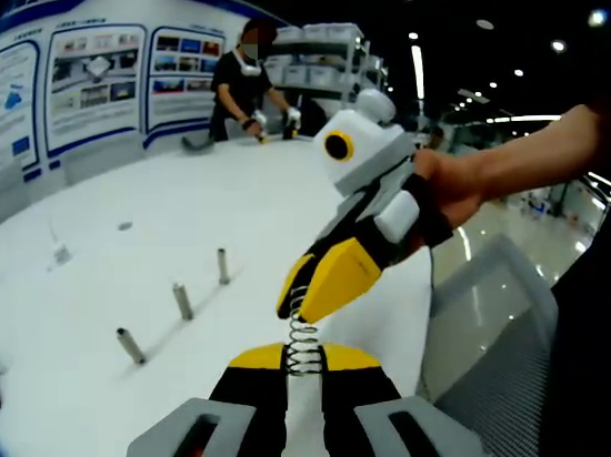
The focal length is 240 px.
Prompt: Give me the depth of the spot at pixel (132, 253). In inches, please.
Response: 13.3 inches

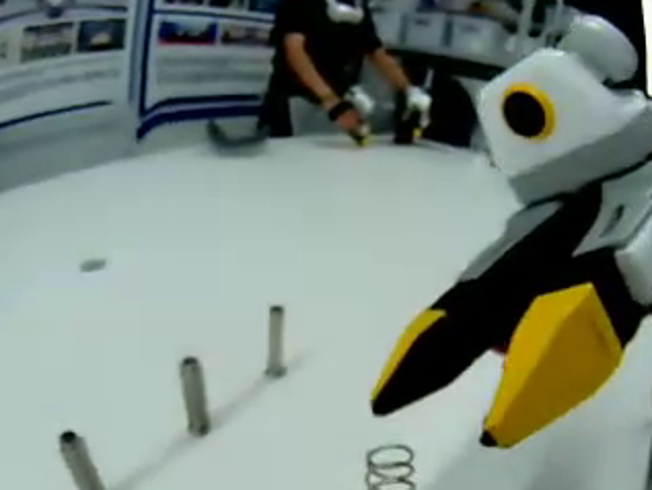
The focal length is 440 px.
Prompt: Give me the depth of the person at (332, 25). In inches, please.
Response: 55.6 inches

